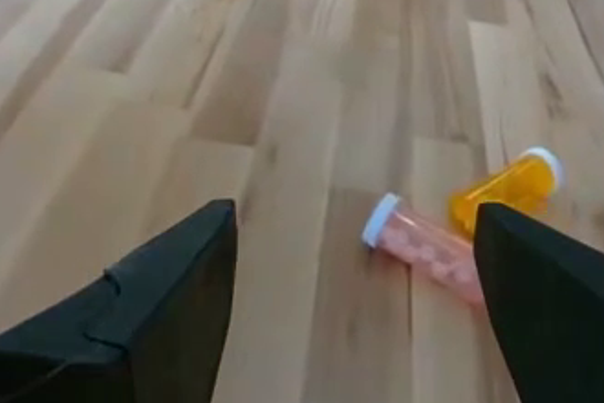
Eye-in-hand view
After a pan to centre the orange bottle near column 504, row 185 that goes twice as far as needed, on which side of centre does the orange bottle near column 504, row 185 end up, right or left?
left

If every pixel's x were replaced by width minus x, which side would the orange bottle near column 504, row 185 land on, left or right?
left

